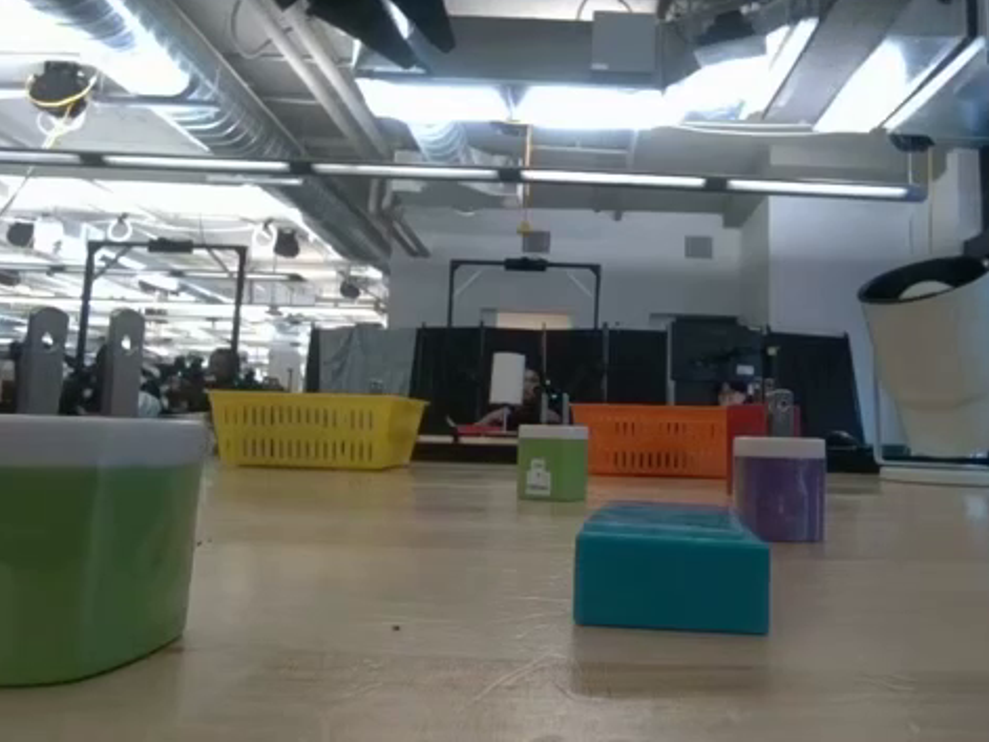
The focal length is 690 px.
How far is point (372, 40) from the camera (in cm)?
50.7
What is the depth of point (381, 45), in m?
0.51
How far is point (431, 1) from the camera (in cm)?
46.5
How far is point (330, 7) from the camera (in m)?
0.49
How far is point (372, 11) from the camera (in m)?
0.51
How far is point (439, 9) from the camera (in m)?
0.47
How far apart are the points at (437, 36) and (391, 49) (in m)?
0.06
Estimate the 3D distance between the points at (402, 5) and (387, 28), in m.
0.07
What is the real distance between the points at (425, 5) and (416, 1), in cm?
0.8
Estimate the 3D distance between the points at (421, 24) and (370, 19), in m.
0.07
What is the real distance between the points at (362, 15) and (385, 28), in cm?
1.8
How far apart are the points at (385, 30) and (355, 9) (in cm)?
2.4
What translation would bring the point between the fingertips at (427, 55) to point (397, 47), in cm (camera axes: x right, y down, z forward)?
-2.4, -1.0, 0.9
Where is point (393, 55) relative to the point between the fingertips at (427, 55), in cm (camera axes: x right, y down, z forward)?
-2.7, -0.3, 0.7
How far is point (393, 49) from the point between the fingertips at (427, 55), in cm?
2.9
